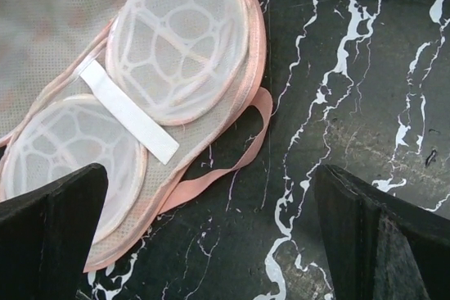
Projected onto the approach axis, the distance from the fingertips to the pink strap comes to 7 centimeters.
